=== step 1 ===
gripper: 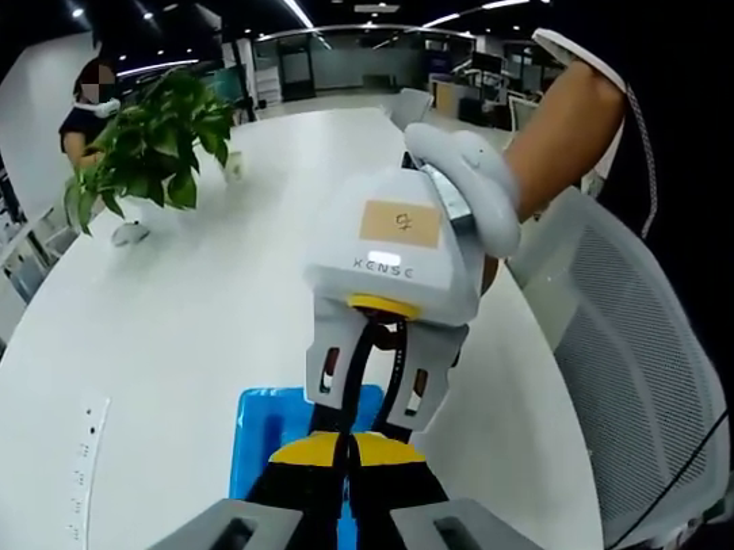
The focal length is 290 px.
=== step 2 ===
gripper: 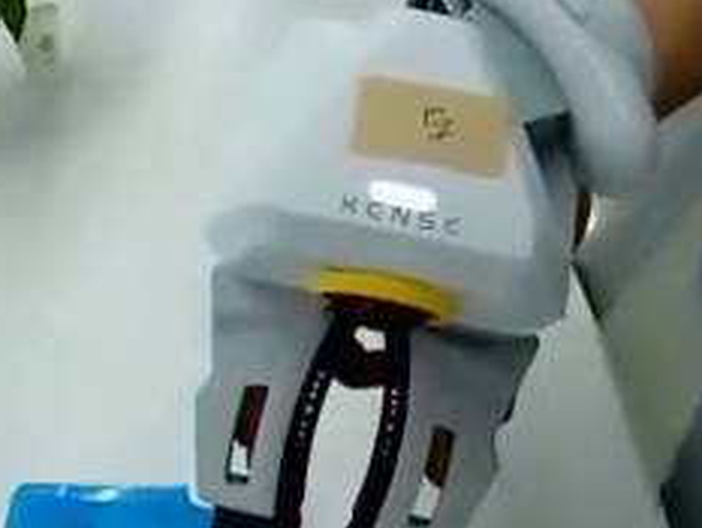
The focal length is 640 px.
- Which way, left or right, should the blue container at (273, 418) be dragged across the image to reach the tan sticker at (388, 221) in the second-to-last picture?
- right
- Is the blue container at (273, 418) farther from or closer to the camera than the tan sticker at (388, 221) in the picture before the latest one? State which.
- farther
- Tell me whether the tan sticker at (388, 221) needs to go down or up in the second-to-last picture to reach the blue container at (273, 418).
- down
